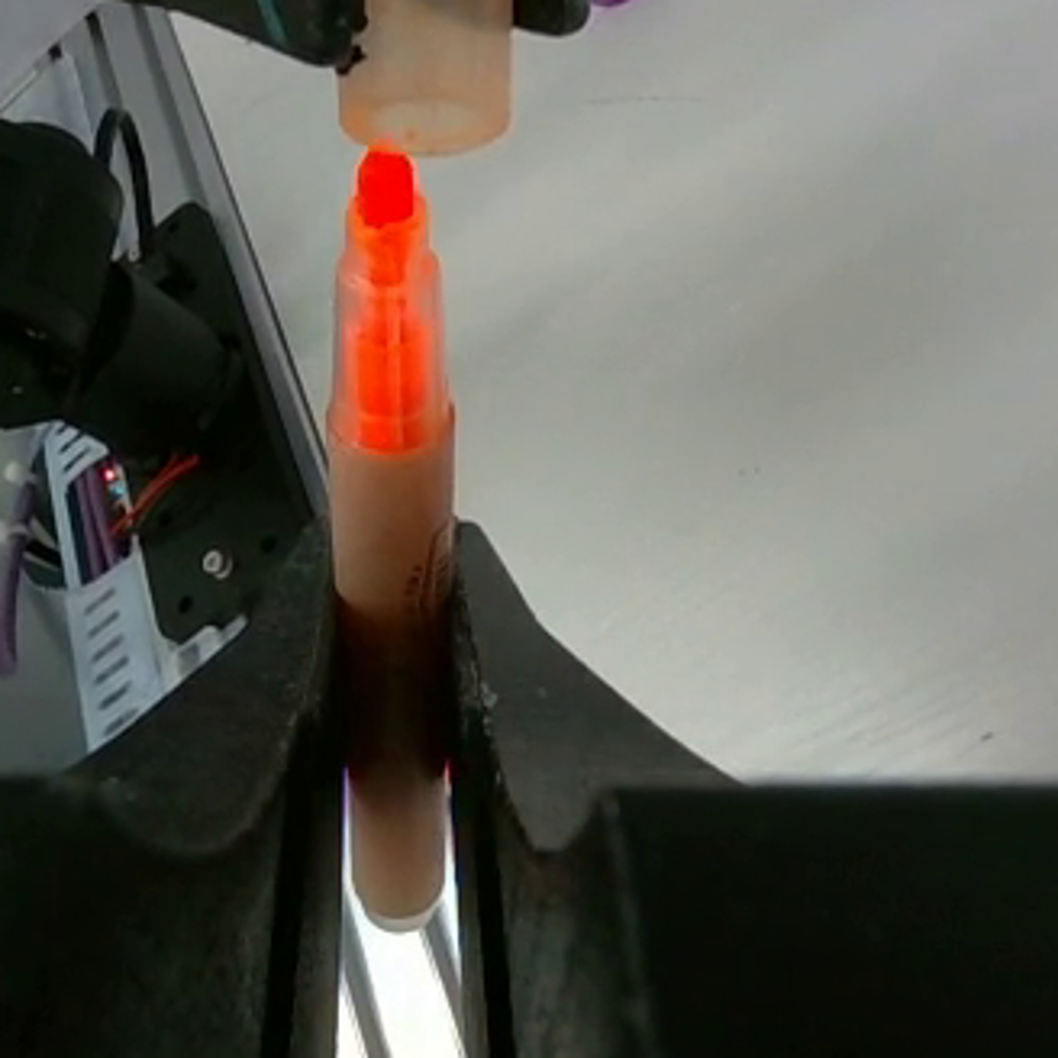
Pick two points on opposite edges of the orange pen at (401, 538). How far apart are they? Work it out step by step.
Actual size: about 1.0 cm
Endpoints: (333, 538), (449, 538)
Size in the image = 449 - 333 = 116 px
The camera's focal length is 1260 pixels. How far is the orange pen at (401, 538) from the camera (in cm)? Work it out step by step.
Distance = focal length * actual size / size in the image = 1260 * 1.0 / 116 = 10.9 cm
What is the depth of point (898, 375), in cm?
35.0
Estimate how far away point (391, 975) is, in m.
0.357
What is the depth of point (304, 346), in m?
0.496
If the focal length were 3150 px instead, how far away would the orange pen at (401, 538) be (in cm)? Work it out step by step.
Distance = focal length * actual size / size in the image = 3150 * 1.0 / 116 = 27.2 cm
